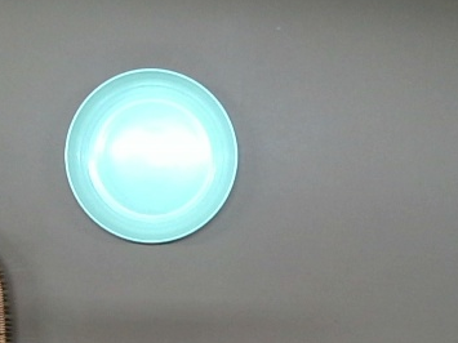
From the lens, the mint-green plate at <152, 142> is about 58.5 centimetres away.
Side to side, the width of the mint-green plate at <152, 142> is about 19.6 centimetres.
